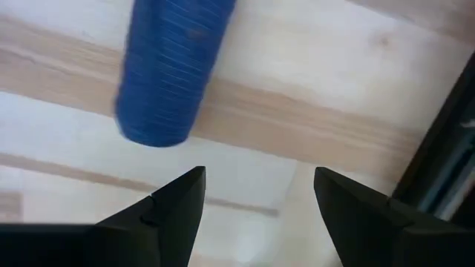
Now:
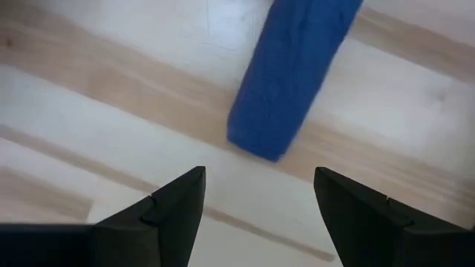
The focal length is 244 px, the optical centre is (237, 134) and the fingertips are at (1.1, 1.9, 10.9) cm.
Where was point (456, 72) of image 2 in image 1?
[404, 10]
